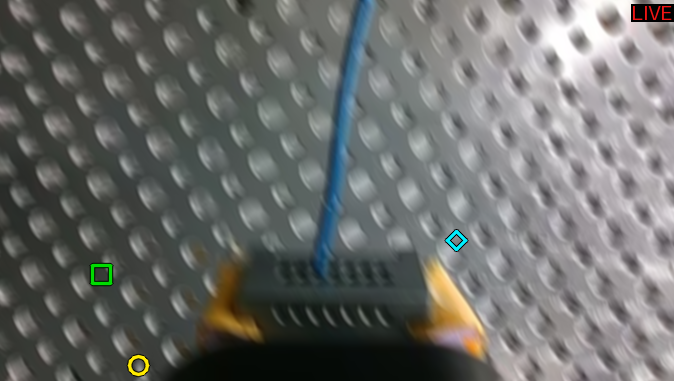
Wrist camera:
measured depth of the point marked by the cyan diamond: 215 mm
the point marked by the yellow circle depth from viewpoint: 215 mm
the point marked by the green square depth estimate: 212 mm
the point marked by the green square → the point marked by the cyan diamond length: 142 mm
